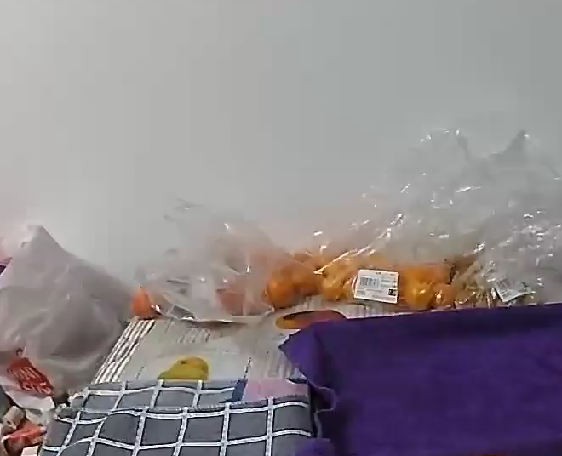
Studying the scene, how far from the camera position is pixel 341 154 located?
67.7 centimetres

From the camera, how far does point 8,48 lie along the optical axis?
0.690 meters

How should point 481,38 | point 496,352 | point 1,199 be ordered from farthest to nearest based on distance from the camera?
1. point 1,199
2. point 481,38
3. point 496,352

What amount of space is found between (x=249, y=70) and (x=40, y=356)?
46.5 centimetres

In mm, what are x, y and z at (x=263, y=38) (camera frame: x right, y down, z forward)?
(-31, -244, 645)

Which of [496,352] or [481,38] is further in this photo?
[481,38]

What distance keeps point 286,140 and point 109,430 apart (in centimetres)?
41.2

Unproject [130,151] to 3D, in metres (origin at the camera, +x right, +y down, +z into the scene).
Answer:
(-0.214, -0.113, 0.717)

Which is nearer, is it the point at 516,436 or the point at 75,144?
the point at 516,436

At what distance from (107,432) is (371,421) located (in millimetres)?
248

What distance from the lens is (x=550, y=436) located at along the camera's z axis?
0.330 meters

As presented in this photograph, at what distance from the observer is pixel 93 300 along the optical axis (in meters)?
0.718

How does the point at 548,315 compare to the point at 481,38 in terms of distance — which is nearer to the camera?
the point at 548,315

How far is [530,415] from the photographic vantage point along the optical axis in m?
0.399

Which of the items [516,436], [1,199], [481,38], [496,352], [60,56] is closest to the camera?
[516,436]

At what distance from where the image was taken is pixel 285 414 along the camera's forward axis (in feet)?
1.476

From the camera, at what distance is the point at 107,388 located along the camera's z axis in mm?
519

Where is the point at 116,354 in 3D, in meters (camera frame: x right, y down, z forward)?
(-0.202, 0.141, 0.597)

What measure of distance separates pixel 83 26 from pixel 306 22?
0.311 meters

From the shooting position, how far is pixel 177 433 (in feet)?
1.481

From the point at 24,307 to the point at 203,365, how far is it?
283 millimetres

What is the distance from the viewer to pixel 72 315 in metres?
0.684

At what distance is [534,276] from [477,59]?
28.5 centimetres
